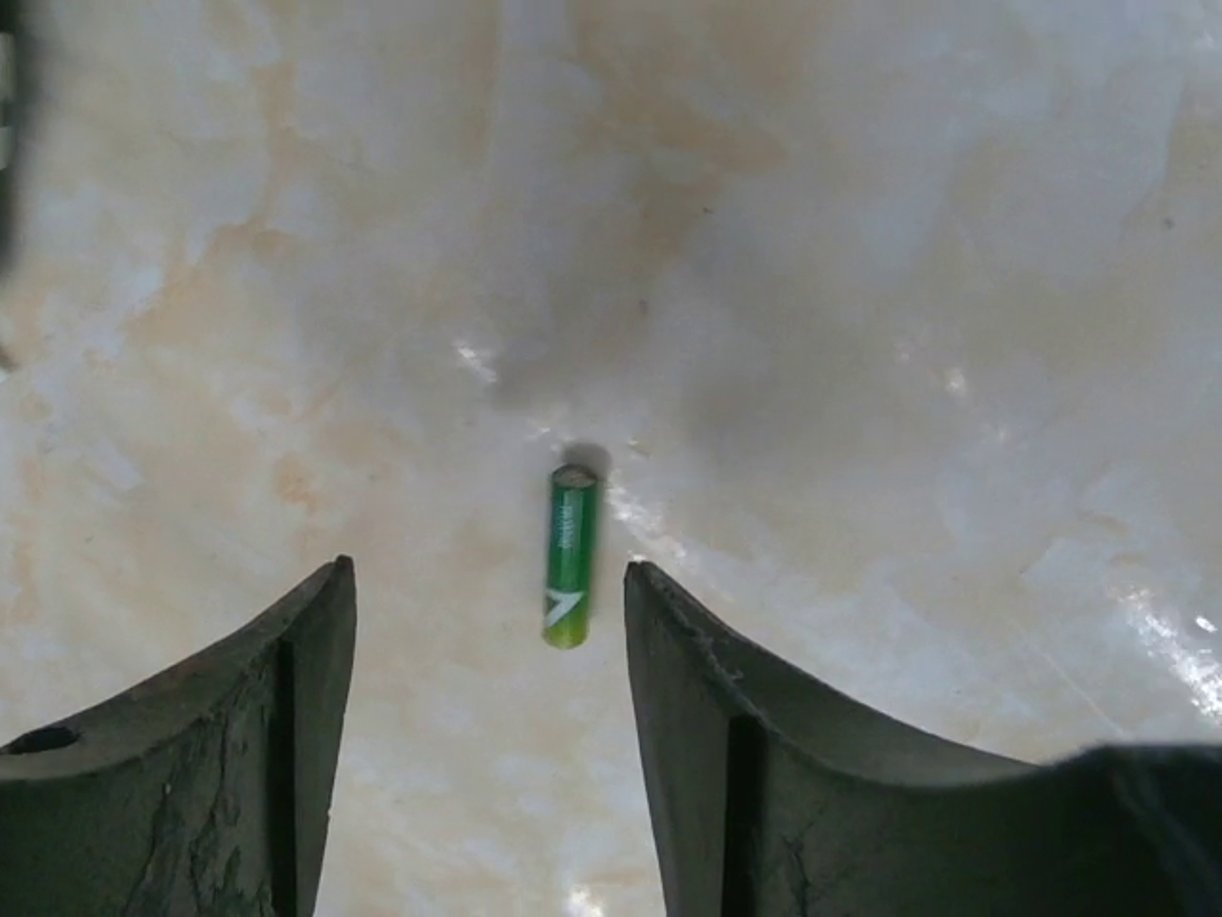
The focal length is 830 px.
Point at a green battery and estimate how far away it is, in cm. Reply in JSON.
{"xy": [575, 486], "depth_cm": 17.0}
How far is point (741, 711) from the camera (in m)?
0.08
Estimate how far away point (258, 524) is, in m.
0.21
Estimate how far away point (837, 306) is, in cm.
14.3
